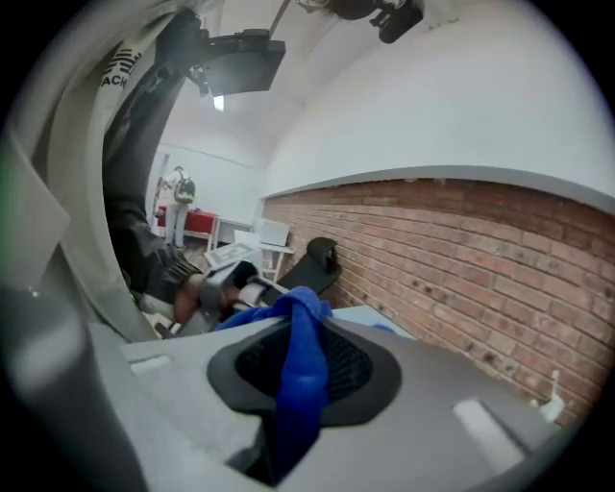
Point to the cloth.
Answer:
[305, 383]

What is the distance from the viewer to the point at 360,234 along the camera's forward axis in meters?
0.821

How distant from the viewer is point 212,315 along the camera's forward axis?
0.388 ft

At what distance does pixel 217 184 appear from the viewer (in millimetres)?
2958

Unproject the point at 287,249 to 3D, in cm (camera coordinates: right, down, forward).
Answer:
(-23.0, 4.1, 155.6)

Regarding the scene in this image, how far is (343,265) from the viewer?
35.39 inches

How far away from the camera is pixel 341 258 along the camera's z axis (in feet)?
3.031

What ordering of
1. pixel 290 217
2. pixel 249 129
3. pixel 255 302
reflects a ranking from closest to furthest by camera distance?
1. pixel 255 302
2. pixel 290 217
3. pixel 249 129

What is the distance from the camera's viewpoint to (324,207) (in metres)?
1.183

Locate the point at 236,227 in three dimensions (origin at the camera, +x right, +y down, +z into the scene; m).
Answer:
(-1.689, -0.428, 3.185)

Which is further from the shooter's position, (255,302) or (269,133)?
(269,133)

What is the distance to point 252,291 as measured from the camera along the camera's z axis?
14.2cm

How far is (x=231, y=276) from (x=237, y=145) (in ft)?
13.200

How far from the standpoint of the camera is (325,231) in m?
1.122

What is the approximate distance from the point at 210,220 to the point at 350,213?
311.6 centimetres

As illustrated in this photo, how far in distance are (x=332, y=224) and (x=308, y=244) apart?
0.230m

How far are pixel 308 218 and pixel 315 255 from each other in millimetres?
579

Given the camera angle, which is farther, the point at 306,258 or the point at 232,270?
the point at 306,258
